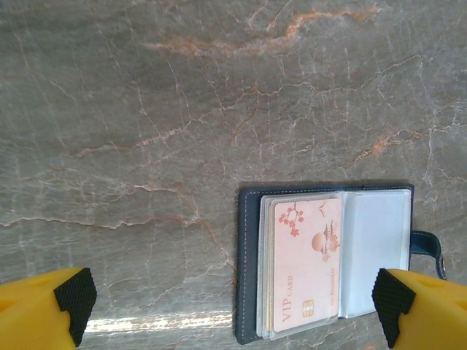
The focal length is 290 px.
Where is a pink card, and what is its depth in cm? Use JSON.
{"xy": [307, 225], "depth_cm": 19.2}
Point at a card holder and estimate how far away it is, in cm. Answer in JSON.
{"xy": [424, 242], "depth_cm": 24.0}
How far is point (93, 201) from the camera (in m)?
0.153
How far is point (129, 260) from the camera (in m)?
0.162
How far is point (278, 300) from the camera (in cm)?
18.7
